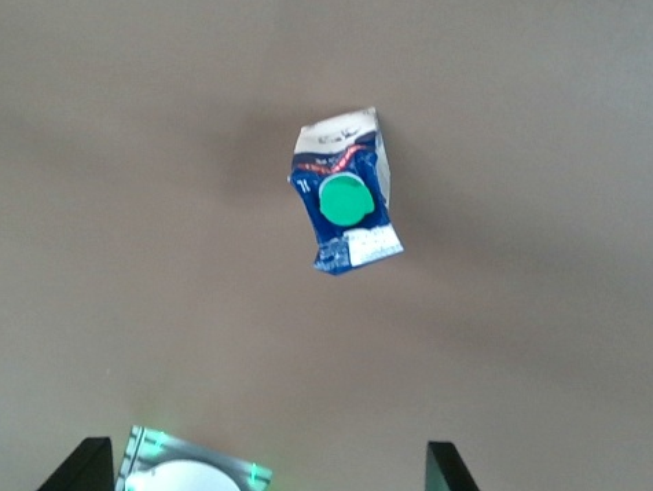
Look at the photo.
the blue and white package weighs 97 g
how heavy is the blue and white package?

97 g

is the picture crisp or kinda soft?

kinda soft and grainy

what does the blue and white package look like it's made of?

cardboard, like a drink carton

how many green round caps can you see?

there's just one green round cap.

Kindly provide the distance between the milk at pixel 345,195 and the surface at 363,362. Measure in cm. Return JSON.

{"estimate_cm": 33.2}

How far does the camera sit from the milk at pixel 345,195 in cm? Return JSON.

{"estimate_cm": 34.7}

